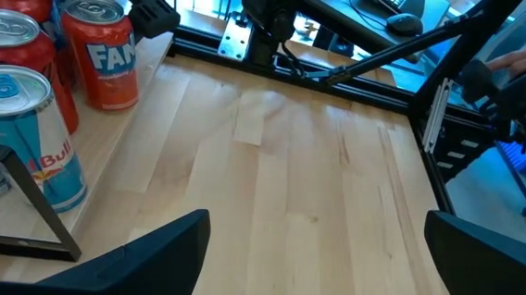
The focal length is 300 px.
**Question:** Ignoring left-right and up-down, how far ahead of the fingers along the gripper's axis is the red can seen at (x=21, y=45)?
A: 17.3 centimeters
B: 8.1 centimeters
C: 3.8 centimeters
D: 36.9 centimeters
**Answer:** A

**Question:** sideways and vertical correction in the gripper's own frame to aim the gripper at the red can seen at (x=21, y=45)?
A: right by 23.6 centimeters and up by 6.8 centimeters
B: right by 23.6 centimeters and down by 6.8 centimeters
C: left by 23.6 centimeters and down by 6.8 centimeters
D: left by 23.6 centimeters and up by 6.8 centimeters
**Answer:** D

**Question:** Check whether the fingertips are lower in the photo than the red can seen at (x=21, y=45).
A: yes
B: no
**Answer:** A

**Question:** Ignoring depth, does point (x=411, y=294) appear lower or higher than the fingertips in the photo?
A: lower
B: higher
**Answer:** A

